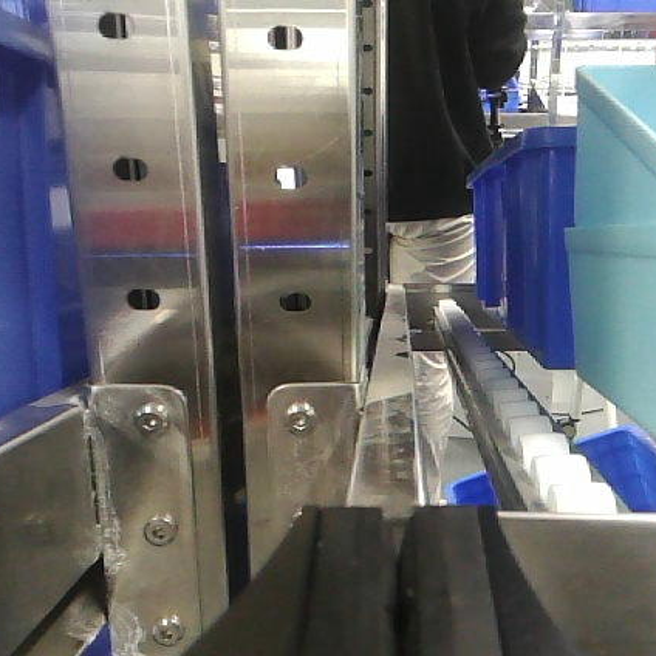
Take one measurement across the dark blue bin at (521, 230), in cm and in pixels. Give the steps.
Actual span: about 15.2 cm
Endpoints: (520, 339), (523, 131)
Apparent span = sqrt((523 - 520)^2 + (339 - 131)^2) = 208 px
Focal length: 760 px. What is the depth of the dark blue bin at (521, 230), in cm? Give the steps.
Distance = focal length * actual span / apparent span = 760 * 15.2 / 208 = 55.5 cm
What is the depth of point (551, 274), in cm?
49.4
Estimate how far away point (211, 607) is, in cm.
32.8
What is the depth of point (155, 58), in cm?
26.9
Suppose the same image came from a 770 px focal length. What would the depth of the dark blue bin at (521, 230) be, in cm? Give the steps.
Distance = focal length * actual span / apparent span = 770 * 15.2 / 208 = 56.3 cm
